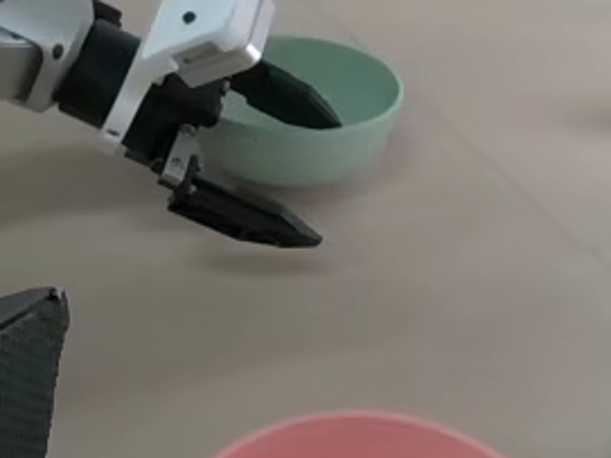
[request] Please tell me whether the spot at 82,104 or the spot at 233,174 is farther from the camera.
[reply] the spot at 233,174
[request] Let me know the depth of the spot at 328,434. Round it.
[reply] 31 cm
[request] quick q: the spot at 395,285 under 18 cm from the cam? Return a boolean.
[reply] false
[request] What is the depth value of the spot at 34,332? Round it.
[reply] 9 cm
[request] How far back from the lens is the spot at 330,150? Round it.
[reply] 48 cm
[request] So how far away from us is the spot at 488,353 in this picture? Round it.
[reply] 41 cm
